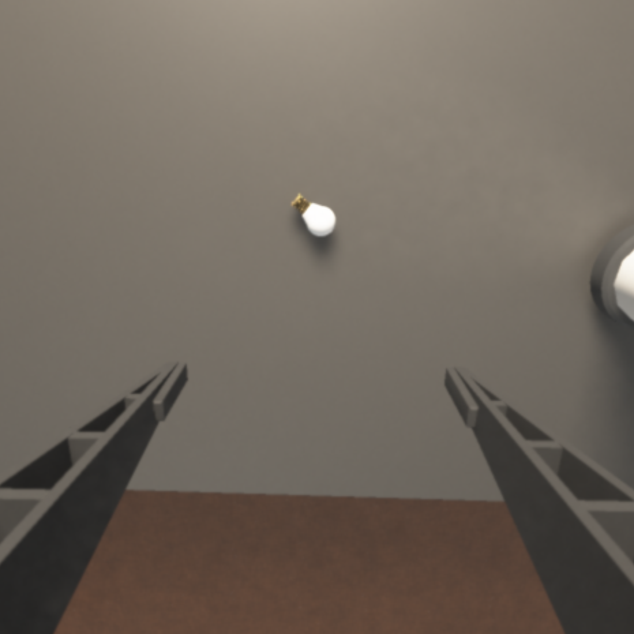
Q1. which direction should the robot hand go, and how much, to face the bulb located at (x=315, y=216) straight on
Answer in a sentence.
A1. To aim the arm at the bulb located at (x=315, y=216), jog it 0.2 cm to the left and 1.0 cm up.

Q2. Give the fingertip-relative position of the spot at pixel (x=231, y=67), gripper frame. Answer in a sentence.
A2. The move that takes the tool tip to the spot at pixel (x=231, y=67), in its own frame, is 6.4 cm to the left, 11.4 cm up and 26.6 cm forward.

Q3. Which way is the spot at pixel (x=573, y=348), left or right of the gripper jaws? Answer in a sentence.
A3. From the hand's current position, the spot at pixel (x=573, y=348) is to the right.

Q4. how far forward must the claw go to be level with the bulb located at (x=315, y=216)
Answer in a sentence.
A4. The forward distance from the fingertips along the gripper's axis to the bulb located at (x=315, y=216) is 24.9 cm.

